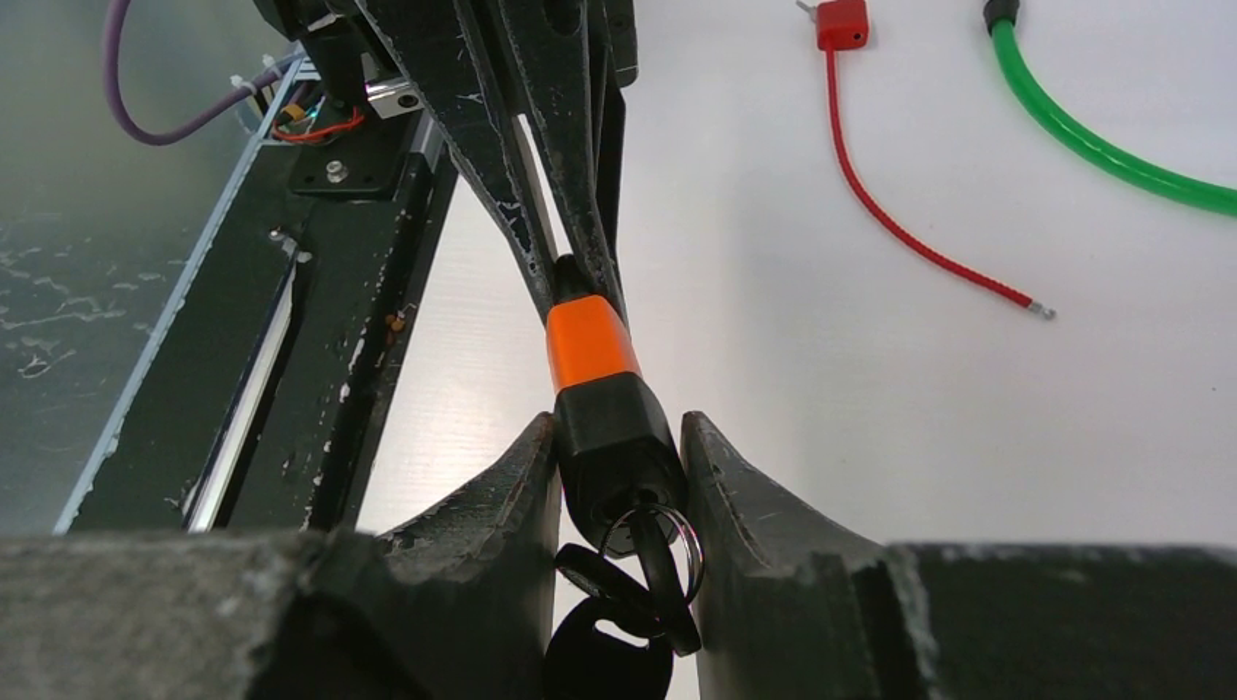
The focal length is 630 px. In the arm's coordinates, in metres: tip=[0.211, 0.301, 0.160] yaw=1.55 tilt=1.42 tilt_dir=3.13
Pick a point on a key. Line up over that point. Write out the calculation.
Key: pixel (594, 670)
Spot straight below the gripper: (620, 426)
Offset right in the image ≈ -0.003 m
Offset up in the image ≈ -0.053 m
Image right, in the arm's axes = (cos(yaw), sin(yaw)) = (cos(1.55), sin(1.55)) = (0.021, 1.000)
Image up, in the arm's axes = (-sin(yaw), cos(yaw)) = (-1.000, 0.021)
Move = offset right · image right + offset up · image up = -0.003 · (0.021, 1.000) + (-0.053) · (-1.000, 0.021) = (0.053, -0.004) m
New position = tip + move = (0.211, 0.301) + (0.053, -0.004) = (0.264, 0.297) m
Length of the move = √(0.053² + (-0.004)²) = 0.053 m
Already lined up (within 0.02 m)? 0.053 ≥ 0.02, so no
